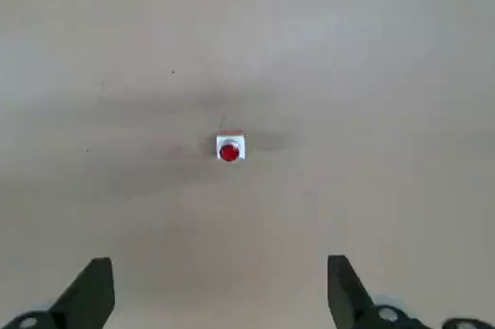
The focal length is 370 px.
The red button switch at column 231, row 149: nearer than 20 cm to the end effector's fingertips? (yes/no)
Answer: no
